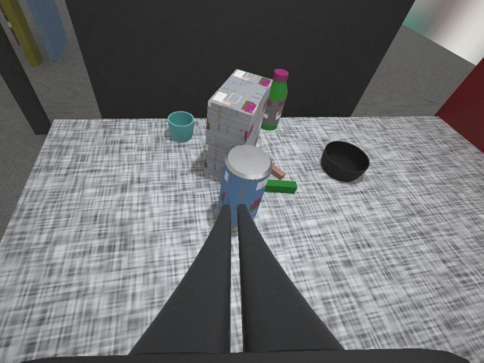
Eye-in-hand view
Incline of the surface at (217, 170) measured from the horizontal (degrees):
90
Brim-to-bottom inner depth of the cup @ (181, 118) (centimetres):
4.1
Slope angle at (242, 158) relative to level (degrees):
0
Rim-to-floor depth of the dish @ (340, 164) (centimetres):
3.3
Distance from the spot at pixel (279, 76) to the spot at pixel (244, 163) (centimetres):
26.4
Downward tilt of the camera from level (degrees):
48
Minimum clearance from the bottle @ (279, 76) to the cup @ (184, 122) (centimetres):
15.8
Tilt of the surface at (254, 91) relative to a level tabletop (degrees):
0
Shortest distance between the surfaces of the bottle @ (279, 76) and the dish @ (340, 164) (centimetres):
12.5
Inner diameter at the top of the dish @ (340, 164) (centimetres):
8.8
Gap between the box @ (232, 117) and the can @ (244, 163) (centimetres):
2.4
